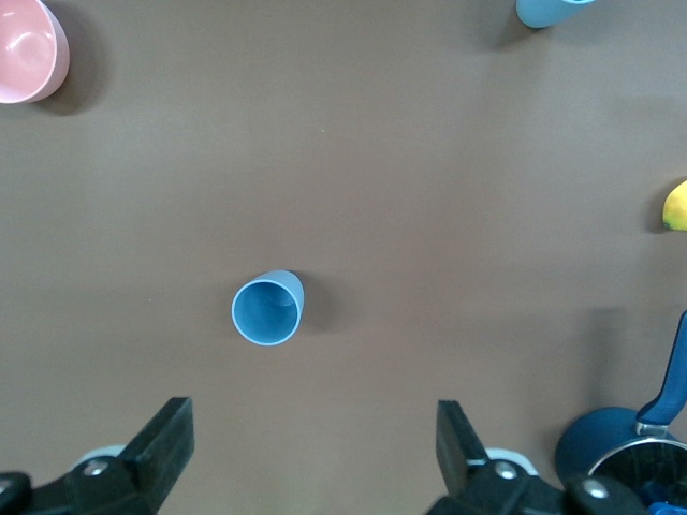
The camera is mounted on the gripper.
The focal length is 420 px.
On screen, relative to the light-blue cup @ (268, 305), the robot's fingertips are lower.
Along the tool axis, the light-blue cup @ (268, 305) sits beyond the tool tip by 38.7 cm.
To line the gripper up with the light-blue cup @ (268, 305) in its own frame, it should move 8.8 cm left and 4.6 cm down.
